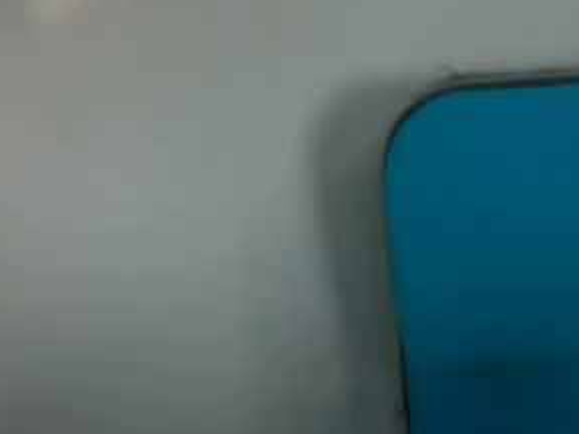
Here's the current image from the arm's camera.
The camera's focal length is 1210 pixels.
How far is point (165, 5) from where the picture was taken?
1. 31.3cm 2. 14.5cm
2.
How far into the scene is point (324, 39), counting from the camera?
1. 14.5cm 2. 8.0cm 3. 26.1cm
1.
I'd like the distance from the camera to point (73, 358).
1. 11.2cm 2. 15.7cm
2.
